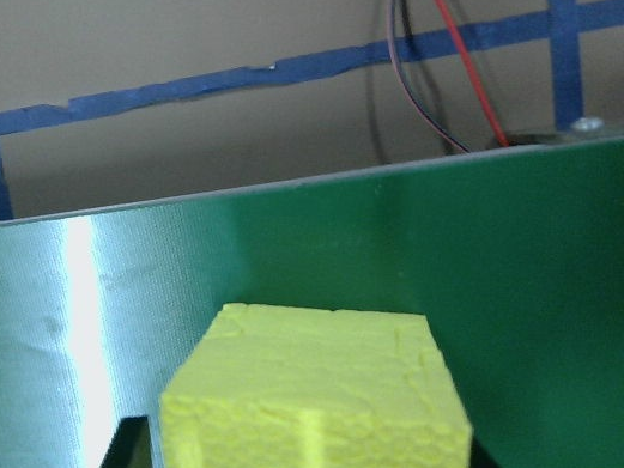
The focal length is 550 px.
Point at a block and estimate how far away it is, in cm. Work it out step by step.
Pixel: (303, 414)
Edges: (161, 412), (464, 412)
Apparent size = 464 - 161 = 303 px
Physical size ≈ 6.3 cm
Depth = focal length * physical size / apparent size = 550 * 6.3 / 303 = 11.4 cm
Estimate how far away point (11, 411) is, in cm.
18.7
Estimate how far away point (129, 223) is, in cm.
17.0
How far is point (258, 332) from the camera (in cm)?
14.9
